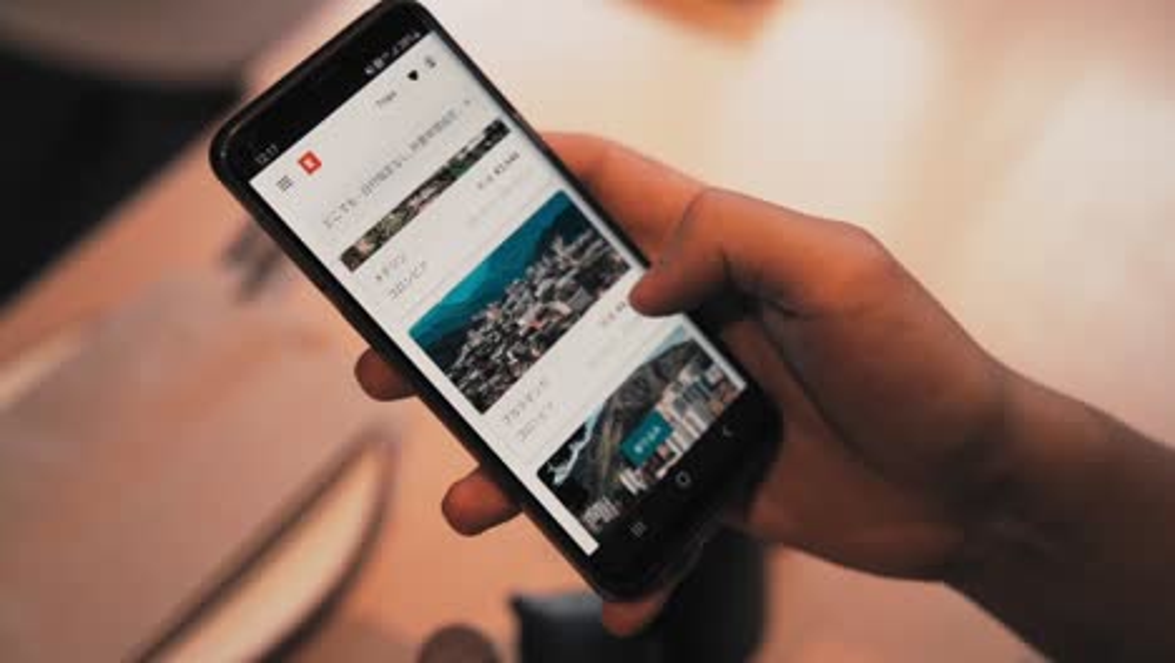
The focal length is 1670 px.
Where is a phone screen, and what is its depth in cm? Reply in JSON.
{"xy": [500, 287], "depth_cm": 41.9}
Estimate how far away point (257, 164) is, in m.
0.395
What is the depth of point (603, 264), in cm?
43.8
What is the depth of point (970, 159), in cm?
53.2
